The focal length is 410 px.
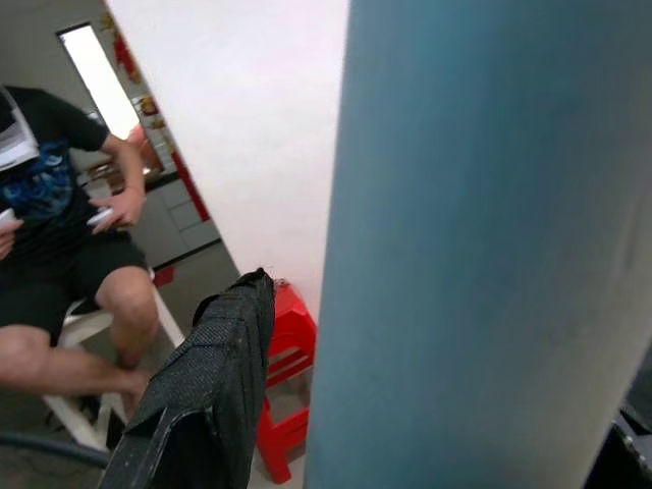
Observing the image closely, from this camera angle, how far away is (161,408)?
0.062 m

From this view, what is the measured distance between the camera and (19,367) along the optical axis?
0.950m

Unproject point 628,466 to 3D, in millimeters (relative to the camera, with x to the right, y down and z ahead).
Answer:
(46, 34, 62)

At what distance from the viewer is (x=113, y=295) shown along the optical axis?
1.047 metres

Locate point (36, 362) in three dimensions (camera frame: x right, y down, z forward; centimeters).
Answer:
(-69.1, 28.7, 97.5)

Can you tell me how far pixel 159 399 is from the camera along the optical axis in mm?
63

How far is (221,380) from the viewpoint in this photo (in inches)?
2.60

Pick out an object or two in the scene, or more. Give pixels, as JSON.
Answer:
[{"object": "seated person", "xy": [62, 235]}, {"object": "red stool", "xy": [280, 436]}]

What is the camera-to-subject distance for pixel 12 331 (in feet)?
3.164

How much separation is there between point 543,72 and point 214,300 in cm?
7.1

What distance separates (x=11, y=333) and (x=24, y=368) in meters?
0.087

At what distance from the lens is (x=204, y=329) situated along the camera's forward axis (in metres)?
0.076

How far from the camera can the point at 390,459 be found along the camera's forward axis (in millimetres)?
61
